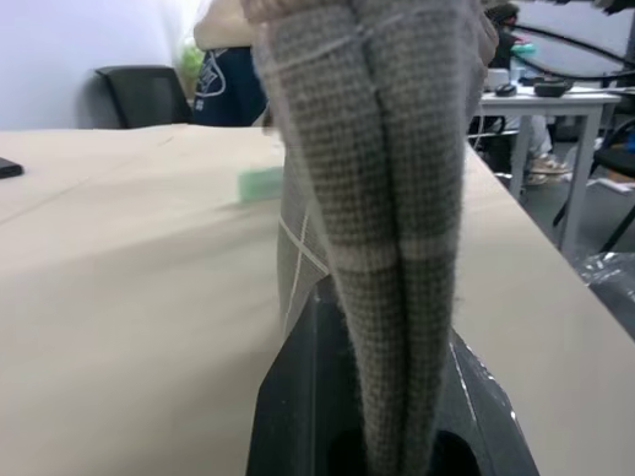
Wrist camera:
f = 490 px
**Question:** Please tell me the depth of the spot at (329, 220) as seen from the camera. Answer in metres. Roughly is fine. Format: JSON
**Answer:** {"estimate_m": 0.06}

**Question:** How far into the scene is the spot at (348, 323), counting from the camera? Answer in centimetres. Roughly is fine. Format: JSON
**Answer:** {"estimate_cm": 6}

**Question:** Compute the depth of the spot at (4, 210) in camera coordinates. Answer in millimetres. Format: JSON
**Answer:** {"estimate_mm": 398}

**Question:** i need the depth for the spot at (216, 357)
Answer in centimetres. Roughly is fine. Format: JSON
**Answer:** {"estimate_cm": 20}

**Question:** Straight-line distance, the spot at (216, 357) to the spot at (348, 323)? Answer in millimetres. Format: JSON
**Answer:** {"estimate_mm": 157}

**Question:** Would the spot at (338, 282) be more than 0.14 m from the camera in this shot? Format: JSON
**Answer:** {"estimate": false}

